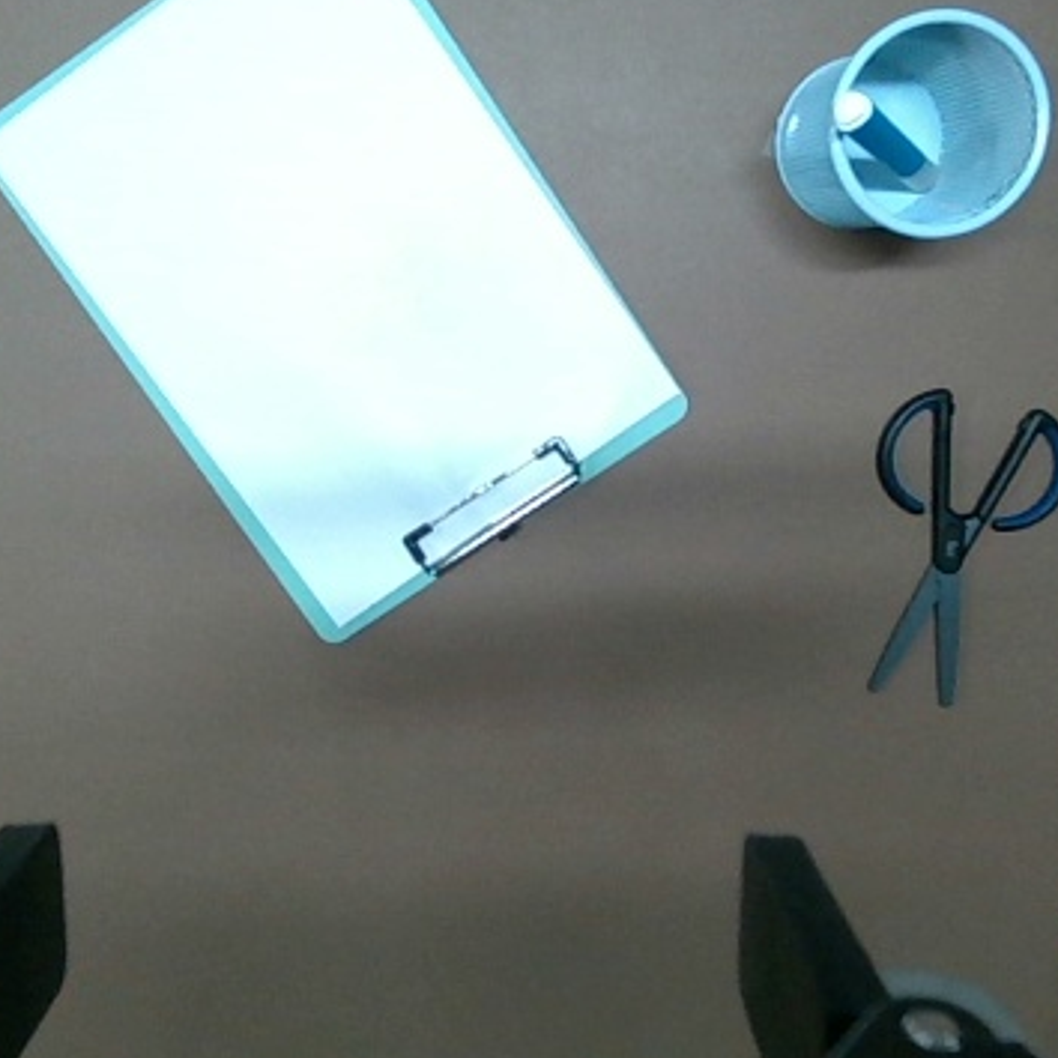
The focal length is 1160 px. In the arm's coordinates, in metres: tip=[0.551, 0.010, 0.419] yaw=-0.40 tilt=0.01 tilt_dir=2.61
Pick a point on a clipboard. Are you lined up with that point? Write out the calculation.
Clipboard: at (279, 183)
Where the gripper would land: (466, 465)
Error right in the picture ~ -0.089 m
Error up in the picture ~ 0.139 m
Picture right, in the arm's axes = (cos(yaw), sin(yaw)) = (cos(-0.40), sin(-0.40)) = (0.921, -0.389)
Picture up, in the arm's axes = (-sin(yaw), cos(yaw)) = (0.389, 0.921)
Move = error right * picture right + error up * picture up = -0.089 * (0.921, -0.389) + 0.139 * (0.389, 0.921) = (-0.028, 0.163) m
Target = tip + move = (0.551, 0.010) + (-0.028, 0.163) = (0.523, 0.173) m
Distance to move = sqrt((-0.028)**2 + 0.163**2) = 0.165 m
Lined up (within 0.02 m)? 0.165 >= 0.02, so no
